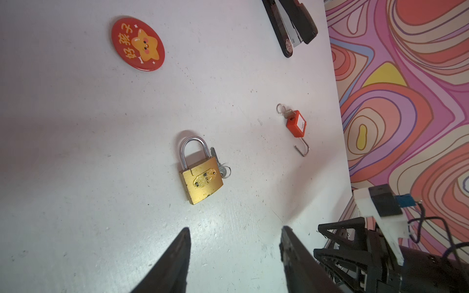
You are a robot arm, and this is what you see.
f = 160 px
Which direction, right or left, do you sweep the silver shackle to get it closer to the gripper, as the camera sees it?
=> right
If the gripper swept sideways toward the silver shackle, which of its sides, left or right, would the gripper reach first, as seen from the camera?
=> right
